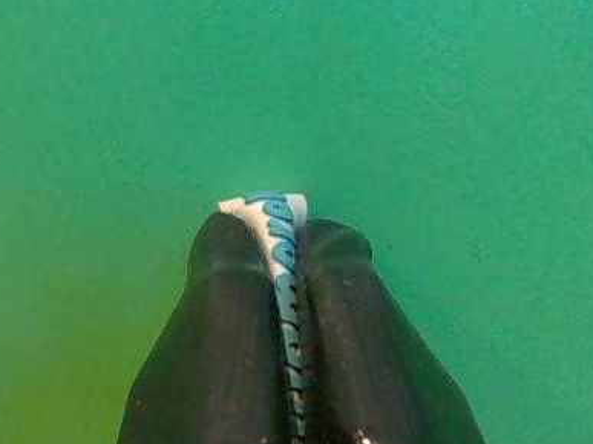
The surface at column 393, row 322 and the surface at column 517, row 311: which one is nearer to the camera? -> That would be the surface at column 393, row 322.
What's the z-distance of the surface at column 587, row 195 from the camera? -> The camera is 10.3 centimetres from the surface at column 587, row 195.
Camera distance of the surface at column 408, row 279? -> Looks like 10.8 centimetres.
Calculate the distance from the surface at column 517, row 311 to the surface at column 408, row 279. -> 1.8 centimetres or so.
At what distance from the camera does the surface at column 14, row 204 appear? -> Its depth is about 10.8 centimetres.
